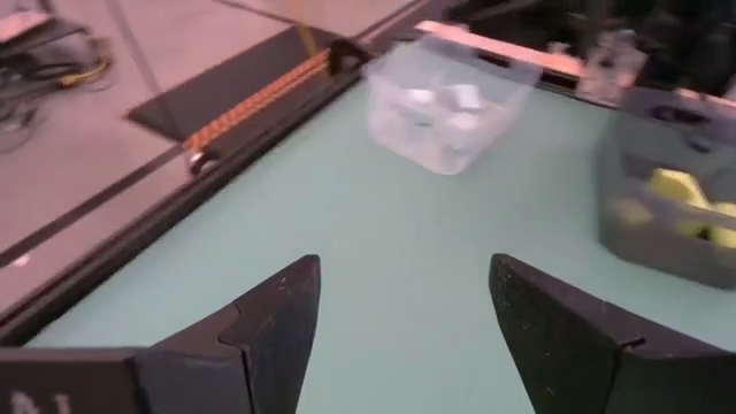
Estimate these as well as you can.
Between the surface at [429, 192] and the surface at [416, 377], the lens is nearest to the surface at [416, 377].
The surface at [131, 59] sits 226 cm from the camera.
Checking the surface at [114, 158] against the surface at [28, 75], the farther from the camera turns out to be the surface at [28, 75].
